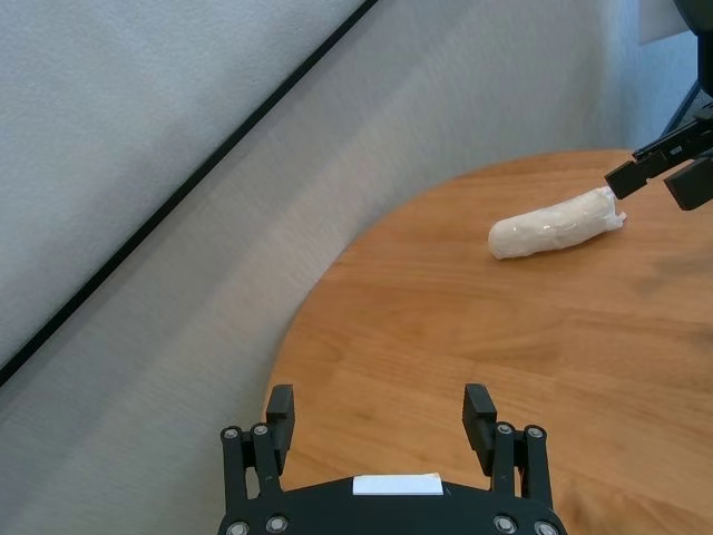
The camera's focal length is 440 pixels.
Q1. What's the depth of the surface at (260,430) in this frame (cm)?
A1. 14.5 centimeters

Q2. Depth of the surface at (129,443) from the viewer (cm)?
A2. 53.7 centimeters

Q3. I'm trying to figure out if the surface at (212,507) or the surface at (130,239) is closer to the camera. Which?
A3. the surface at (130,239)

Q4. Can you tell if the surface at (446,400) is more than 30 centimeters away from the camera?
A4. yes

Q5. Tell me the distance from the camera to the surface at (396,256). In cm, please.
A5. 60.4 centimeters

